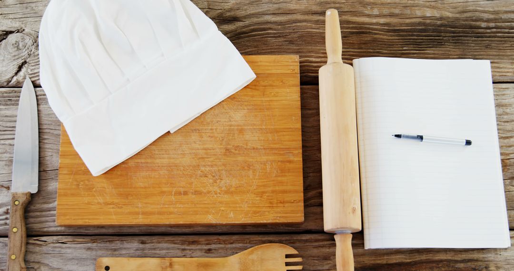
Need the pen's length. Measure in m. It's 0.13 m long.
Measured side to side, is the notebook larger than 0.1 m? yes
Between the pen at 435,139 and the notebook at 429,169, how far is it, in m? 0.05 m or so.
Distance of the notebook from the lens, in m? Roughly 0.94 m from the viewpoint.
